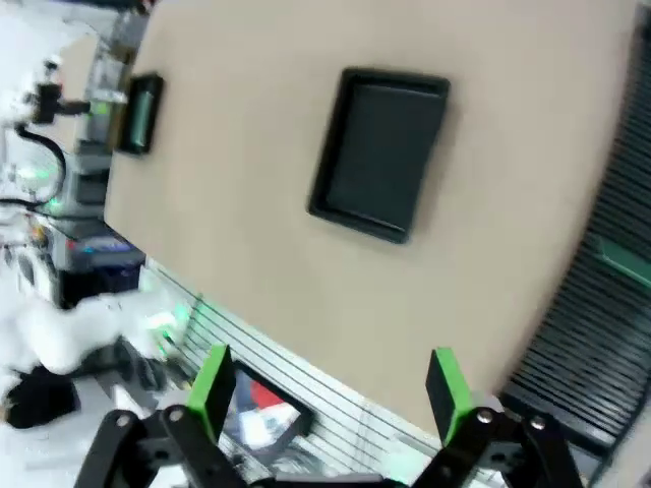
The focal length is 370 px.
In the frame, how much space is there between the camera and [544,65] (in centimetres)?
30.3

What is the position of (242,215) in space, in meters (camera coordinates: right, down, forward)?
(-0.129, -0.061, 0.552)

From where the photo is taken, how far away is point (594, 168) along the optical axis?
292 mm

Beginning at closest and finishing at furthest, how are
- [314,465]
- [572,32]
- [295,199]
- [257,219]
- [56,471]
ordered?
1. [572,32]
2. [295,199]
3. [257,219]
4. [314,465]
5. [56,471]

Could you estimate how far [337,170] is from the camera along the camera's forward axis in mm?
454

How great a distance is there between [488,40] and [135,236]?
764mm

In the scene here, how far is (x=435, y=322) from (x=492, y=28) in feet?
1.15

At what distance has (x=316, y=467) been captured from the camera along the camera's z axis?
2.236 ft

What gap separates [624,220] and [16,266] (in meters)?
3.02

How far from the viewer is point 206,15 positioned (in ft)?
1.90

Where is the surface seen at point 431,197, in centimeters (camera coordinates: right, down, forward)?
(12.0, -6.4, 39.5)

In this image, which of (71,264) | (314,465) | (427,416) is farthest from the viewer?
(71,264)

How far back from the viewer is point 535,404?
0.32 meters

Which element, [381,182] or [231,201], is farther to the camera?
[231,201]

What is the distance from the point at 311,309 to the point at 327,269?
0.06 metres

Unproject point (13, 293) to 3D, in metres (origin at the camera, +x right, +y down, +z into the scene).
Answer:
(-2.551, 0.319, 2.164)

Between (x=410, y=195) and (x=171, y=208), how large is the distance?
1.535 feet

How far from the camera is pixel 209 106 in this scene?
0.58m

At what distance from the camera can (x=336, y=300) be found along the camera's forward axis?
1.560 feet

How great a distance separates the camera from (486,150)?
1.165 feet

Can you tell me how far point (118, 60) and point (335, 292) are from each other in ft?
7.51

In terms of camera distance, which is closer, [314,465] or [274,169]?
[274,169]
